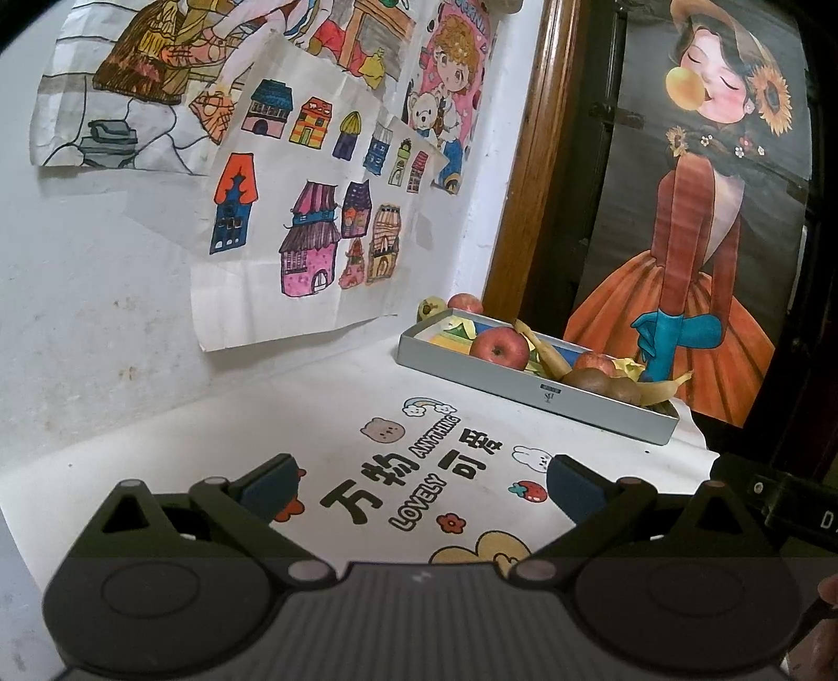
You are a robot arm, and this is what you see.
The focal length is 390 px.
Q: Would the red apple located at (502, 346) be too wide to fit between fingers spread 1.9 cm apart?
A: yes
Q: The camera is staying still. Which way should the grey tray located at (653, 426) move so it's centred from side to side in the photo?
A: left
Q: in this photo, which way does the red apple located at (502, 346) have to slide to end up at the grey tray located at (653, 426): right or left?
A: right
